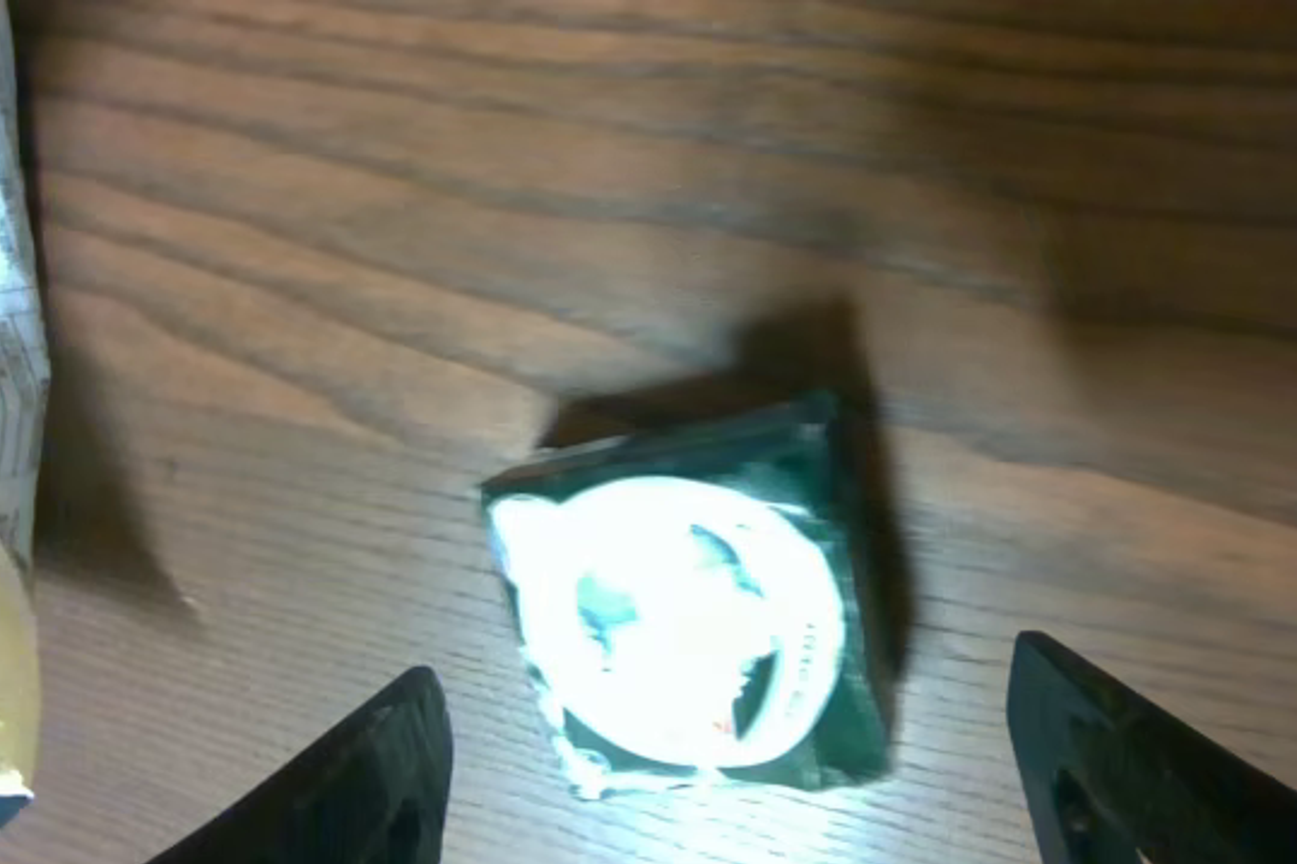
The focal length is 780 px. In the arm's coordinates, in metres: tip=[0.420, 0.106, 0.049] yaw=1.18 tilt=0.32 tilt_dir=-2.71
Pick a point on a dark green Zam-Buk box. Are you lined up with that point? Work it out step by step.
Dark green Zam-Buk box: pixel (677, 537)
Spot straight below the gripper: (754, 601)
Gap right in the picture ≈ -0.012 m
Gap up in the picture ≈ 0.010 m
Picture right, in the arm's axes = (cos(yaw), sin(yaw)) = (cos(1.18), sin(1.18)) = (0.381, 0.925)
Picture up, in the arm's axes = (-sin(yaw), cos(yaw)) = (-0.925, 0.381)
Move = gap right × picture right + gap up × picture up = -0.012 × (0.381, 0.925) + 0.010 × (-0.925, 0.381) = (-0.014, -0.007) m
Target = tip + move = (0.420, 0.106) + (-0.014, -0.007) = (0.406, 0.099) m
Distance to move = √((-0.014)² + (-0.007)²) = 0.016 m
Lined up (within 0.02 m)? 0.016 < 0.02, so yes
